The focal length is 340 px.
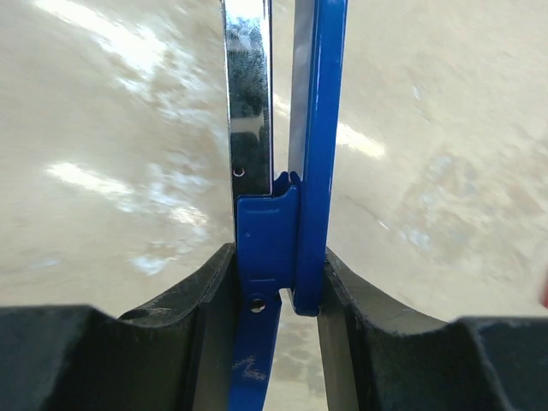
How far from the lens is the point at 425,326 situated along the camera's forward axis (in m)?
0.041

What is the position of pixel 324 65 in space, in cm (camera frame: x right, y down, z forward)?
(1.2, -4.1, 9.5)

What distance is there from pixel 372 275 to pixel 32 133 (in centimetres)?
25.6

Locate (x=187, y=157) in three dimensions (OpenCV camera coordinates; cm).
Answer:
(-6.2, -3.5, 22.4)

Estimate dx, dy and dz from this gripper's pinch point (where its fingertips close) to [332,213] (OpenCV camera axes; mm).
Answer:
(40, -16, 100)

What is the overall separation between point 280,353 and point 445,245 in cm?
16.0

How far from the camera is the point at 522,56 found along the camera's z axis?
24.4cm

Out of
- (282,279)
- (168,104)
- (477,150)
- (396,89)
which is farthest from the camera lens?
(477,150)

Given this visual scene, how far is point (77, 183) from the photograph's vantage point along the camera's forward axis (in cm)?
21.7

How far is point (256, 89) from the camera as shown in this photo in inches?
3.82

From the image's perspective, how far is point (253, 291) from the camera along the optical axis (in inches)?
4.63

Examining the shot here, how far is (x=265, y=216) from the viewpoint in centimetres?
11.0

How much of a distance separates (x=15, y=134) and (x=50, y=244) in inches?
2.85

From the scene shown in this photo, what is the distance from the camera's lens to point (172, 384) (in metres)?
0.061

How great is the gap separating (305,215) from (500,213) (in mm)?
238

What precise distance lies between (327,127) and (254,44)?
0.101ft

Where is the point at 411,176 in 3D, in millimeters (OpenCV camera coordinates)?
(98, -26, 253)

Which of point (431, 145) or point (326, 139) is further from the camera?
point (431, 145)

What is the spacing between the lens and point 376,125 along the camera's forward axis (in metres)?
0.239

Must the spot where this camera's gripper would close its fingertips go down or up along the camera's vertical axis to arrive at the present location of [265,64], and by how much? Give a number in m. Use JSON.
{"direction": "up", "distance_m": 0.060}

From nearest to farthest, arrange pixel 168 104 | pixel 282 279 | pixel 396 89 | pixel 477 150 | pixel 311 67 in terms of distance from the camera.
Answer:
pixel 311 67
pixel 282 279
pixel 168 104
pixel 396 89
pixel 477 150

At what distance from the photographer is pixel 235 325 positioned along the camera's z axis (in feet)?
0.402

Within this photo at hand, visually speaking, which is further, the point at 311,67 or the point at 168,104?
the point at 168,104

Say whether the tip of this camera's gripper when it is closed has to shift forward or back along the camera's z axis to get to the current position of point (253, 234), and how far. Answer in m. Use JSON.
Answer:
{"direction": "back", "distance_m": 0.038}

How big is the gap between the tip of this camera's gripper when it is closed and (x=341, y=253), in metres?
0.120

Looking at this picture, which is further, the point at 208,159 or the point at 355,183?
the point at 355,183

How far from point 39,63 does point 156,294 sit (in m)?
0.164
